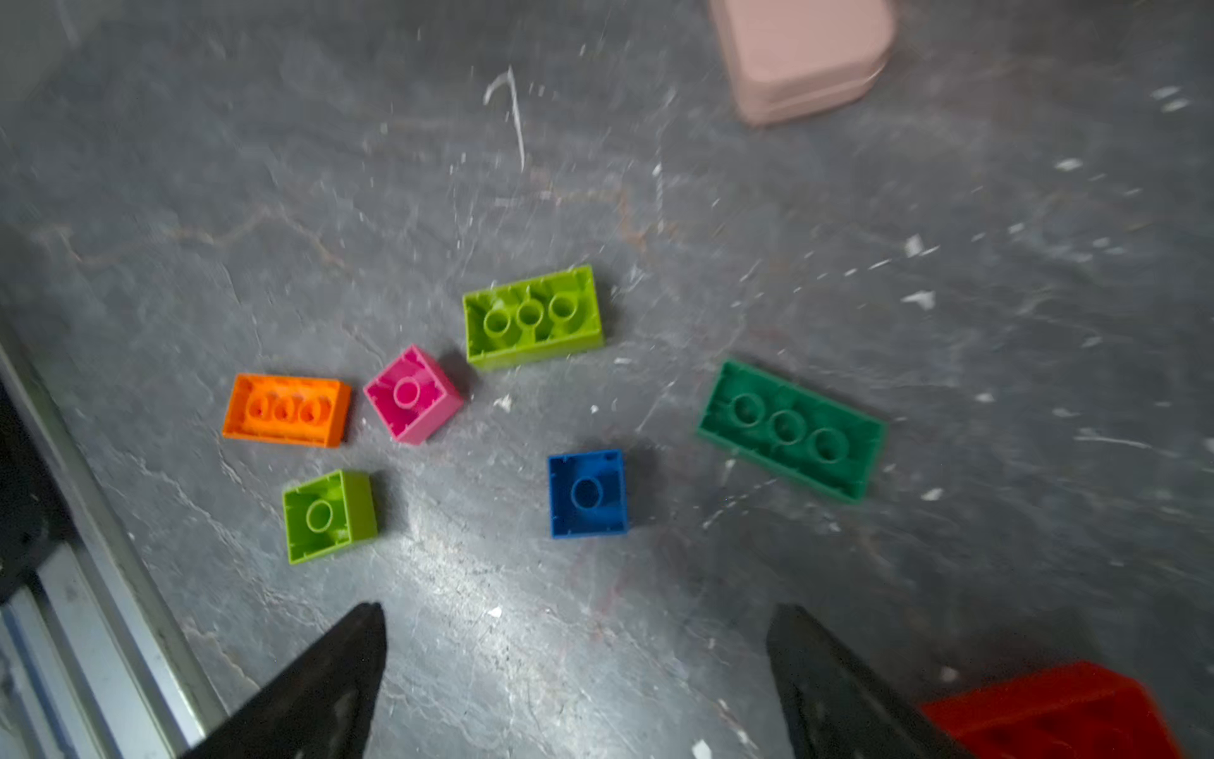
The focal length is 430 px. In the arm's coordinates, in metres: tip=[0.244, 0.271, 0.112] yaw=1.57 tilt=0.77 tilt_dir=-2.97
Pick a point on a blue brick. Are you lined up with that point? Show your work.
Blue brick: at (587, 492)
Going straight down, the gripper lands at: (621, 573)
Error right in the picture ~ -0.014 m
Error up in the picture ~ 0.032 m
Picture right, in the arm's axes = (cos(yaw), sin(yaw)) = (cos(1.57), sin(1.57)) = (0.001, 1.000)
Picture up, in the arm's axes = (-sin(yaw), cos(yaw)) = (-1.000, 0.001)
Move = error right * picture right + error up * picture up = -0.014 * (0.001, 1.000) + 0.032 * (-1.000, 0.001) = (-0.032, -0.014) m
Goal = tip + move = (0.244, 0.271) + (-0.032, -0.014) = (0.212, 0.257) m
Length of the move = sqrt((-0.032)**2 + (-0.014)**2) = 0.035 m
Lined up (within 0.02 m)? 0.035 >= 0.02, so no
